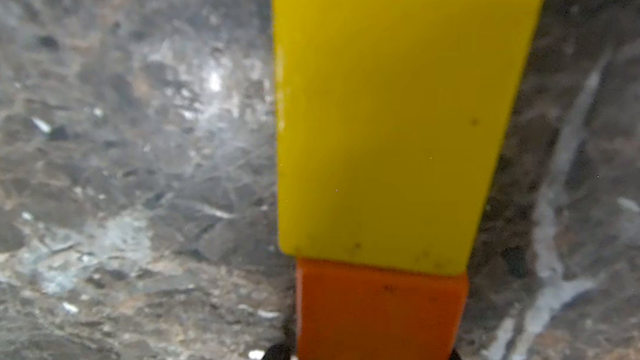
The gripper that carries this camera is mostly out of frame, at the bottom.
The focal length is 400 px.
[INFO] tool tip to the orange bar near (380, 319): 3 cm
